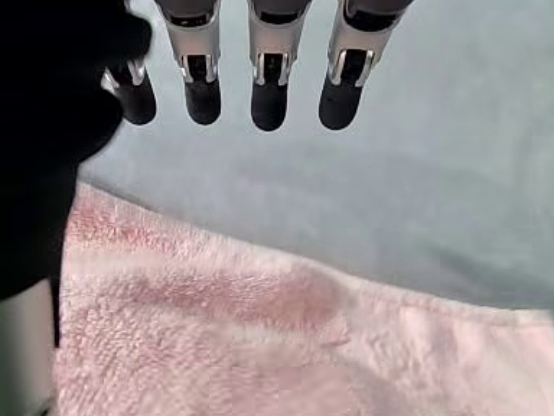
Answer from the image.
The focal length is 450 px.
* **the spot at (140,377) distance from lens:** 19.1 centimeters
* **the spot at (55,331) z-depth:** 8.1 centimeters
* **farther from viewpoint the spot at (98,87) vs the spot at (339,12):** The spot at (339,12)
